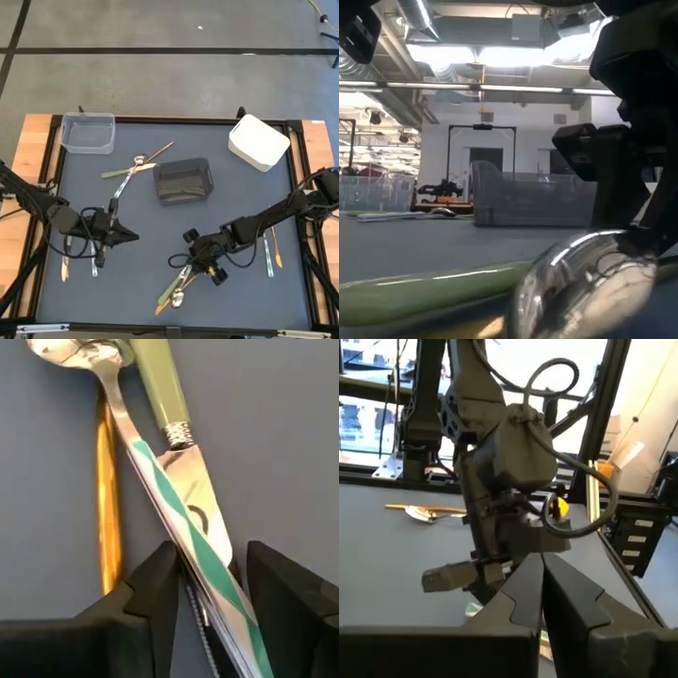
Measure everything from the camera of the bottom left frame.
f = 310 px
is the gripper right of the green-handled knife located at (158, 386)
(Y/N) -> Y
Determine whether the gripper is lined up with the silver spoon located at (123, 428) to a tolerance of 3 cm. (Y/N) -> N
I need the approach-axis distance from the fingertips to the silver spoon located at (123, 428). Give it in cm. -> 2.1
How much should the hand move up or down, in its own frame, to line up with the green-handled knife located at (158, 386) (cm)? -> 5.8 up
